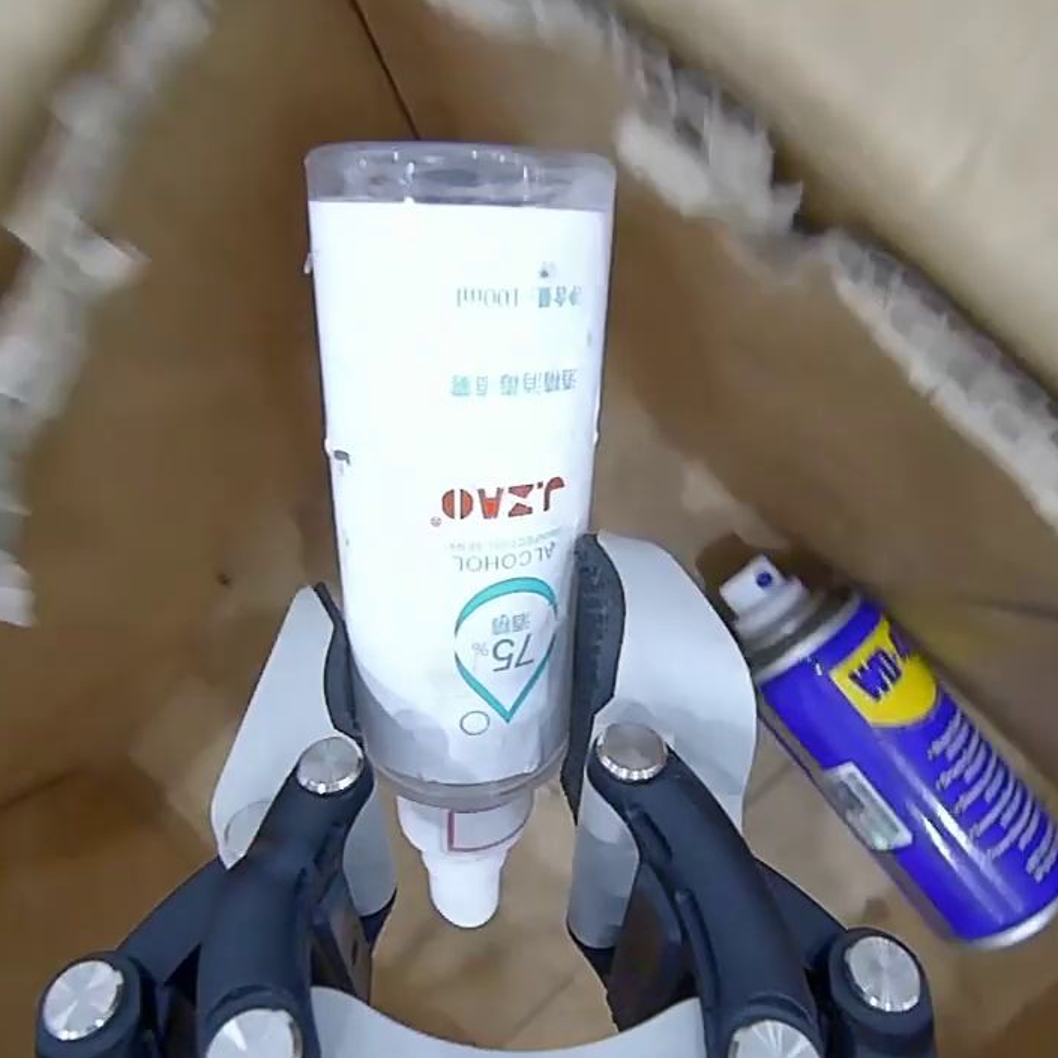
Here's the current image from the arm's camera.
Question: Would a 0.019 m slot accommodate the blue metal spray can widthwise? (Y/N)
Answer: N

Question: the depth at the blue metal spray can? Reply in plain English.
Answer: Around 0.18 m.

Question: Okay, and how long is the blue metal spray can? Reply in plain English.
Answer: Best guess, 0.12 m.

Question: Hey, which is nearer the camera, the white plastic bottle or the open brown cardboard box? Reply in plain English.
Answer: I'd say the open brown cardboard box.

